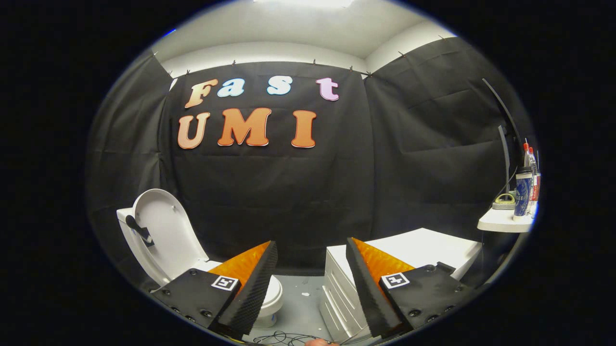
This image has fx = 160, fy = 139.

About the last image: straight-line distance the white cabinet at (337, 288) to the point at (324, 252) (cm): 95.5
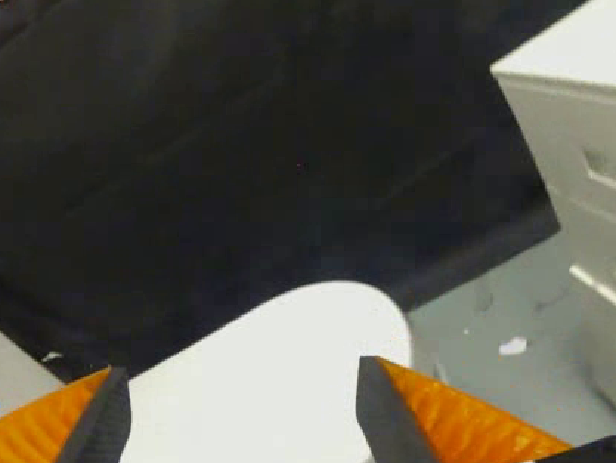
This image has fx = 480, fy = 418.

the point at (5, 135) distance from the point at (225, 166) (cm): 56.7
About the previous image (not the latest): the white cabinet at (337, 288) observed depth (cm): 38.4
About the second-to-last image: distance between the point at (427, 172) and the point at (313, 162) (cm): 86.2
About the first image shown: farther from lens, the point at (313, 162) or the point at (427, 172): point at (313, 162)
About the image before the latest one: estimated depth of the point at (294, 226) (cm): 122.3
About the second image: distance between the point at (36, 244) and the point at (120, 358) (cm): 55.7
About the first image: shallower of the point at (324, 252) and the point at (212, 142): point at (212, 142)
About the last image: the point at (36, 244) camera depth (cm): 115.6
